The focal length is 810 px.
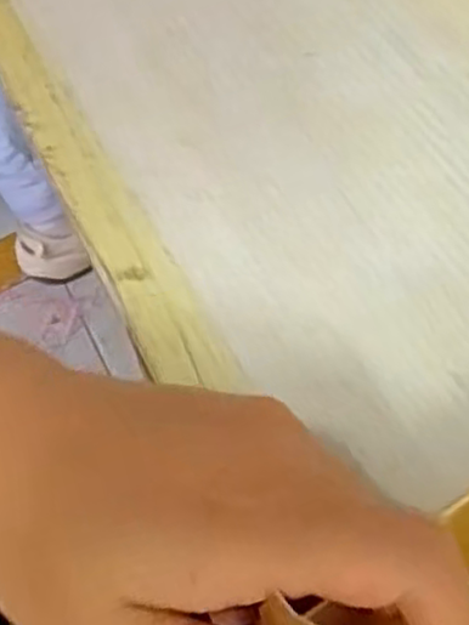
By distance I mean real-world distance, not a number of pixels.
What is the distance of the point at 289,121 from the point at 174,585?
0.579 feet

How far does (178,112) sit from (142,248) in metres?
0.059

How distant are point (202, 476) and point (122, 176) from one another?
5.44 inches

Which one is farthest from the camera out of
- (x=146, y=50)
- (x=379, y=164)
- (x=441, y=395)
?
(x=146, y=50)

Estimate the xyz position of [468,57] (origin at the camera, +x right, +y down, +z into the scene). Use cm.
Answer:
(8.9, -9.6, 29.8)

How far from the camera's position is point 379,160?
0.282 meters

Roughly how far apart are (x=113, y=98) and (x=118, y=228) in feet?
0.189

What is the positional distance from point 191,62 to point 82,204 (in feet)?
0.246

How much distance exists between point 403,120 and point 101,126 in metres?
0.112

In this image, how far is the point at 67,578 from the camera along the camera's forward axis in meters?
0.173

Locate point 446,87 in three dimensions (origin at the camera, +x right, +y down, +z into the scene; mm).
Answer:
(79, -83, 294)

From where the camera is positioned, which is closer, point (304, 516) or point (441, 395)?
point (304, 516)

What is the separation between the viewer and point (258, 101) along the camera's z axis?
0.298 m

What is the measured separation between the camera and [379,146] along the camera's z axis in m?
0.285

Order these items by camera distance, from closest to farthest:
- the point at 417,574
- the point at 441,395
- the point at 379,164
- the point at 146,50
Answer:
the point at 417,574 → the point at 441,395 → the point at 379,164 → the point at 146,50

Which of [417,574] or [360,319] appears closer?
[417,574]

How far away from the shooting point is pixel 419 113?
0.290m

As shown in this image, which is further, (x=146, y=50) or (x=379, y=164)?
(x=146, y=50)

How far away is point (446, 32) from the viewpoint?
0.304 metres

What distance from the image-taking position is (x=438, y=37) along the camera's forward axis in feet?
0.995

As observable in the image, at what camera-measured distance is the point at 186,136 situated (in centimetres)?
29.5

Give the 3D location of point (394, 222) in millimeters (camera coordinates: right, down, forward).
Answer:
(53, -30, 272)

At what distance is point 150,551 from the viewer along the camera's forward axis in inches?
6.72
